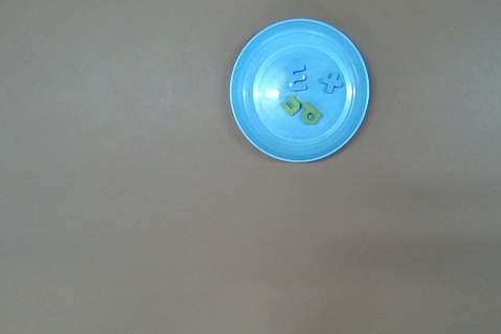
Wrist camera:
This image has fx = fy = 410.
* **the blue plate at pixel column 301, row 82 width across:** 8 in
